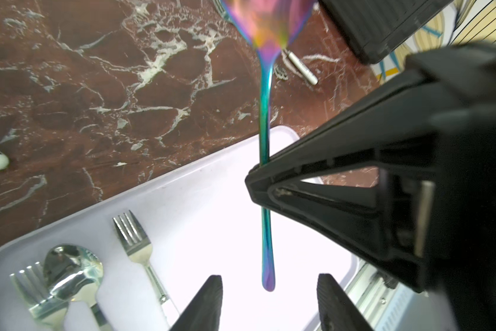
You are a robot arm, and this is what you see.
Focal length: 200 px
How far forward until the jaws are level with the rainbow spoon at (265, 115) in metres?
0.034 m
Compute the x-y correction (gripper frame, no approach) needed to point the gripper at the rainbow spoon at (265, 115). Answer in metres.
Left 0.002 m; up 0.066 m
